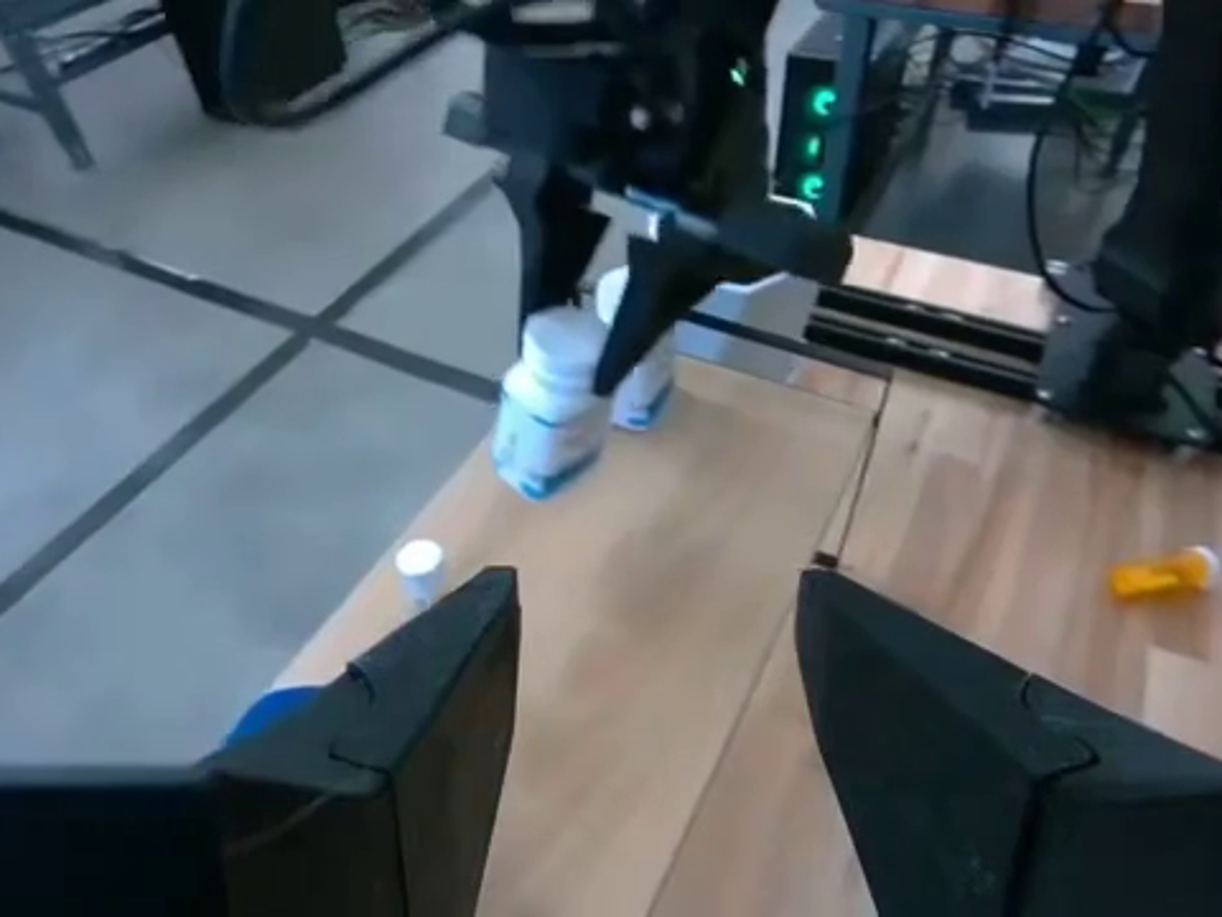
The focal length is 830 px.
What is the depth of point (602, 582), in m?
0.404
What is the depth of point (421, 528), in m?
0.441
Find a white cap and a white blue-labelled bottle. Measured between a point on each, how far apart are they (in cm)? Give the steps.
White cap: at (421, 559), depth ≈ 34.0 cm
White blue-labelled bottle: at (551, 431), depth ≈ 40.6 cm
Difference across the image ≈ 7.4 cm
Depth difference = 40.6 - 34.0 = 6.6 cm
Total distance = √(difference across the image² + depth difference²) = √(7.4² + 6.6²) = 9.9 cm
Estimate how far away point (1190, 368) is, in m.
0.632
